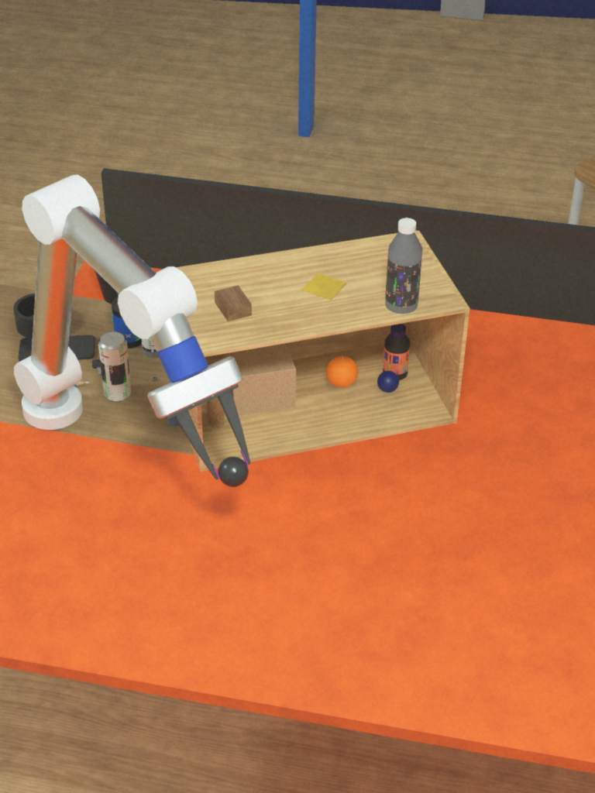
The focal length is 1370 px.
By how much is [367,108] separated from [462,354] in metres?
2.687

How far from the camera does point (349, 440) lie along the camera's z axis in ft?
8.331

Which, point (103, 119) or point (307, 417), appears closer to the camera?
point (307, 417)

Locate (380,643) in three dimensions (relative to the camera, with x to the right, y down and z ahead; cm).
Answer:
(13.1, 39.3, 218.0)

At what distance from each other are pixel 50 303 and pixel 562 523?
0.965 meters

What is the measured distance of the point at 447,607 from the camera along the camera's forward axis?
7.344 feet

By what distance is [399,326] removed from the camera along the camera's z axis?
103.37 inches

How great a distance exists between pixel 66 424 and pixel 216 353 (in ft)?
1.322

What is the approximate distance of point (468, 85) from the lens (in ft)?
16.846

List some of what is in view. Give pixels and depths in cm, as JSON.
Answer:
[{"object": "bottle", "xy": [404, 269], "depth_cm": 234.4}]

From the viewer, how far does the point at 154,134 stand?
190.10 inches

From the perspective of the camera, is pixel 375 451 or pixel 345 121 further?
pixel 345 121

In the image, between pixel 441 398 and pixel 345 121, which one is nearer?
pixel 441 398

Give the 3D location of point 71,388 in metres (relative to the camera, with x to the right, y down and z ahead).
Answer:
(-0.429, -0.015, 2.603)

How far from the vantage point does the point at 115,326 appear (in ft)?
8.961

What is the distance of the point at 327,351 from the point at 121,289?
26.35 inches

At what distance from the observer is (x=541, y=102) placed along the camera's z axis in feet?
16.527

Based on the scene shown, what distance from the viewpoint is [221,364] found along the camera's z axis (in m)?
2.170
